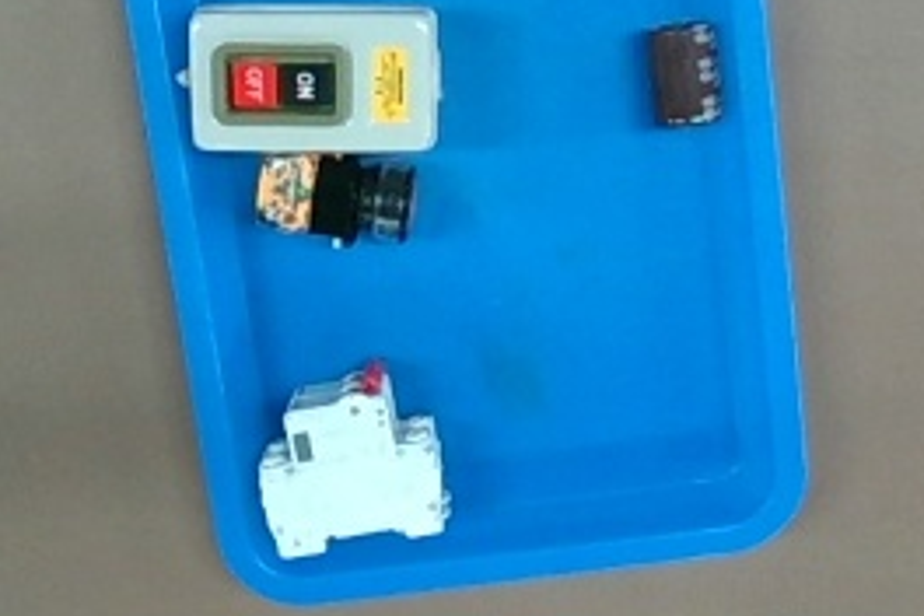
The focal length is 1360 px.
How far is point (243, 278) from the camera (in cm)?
60.5
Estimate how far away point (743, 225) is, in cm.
58.8
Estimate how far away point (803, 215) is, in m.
0.607
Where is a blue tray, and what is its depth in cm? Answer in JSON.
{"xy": [579, 302], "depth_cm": 61.4}
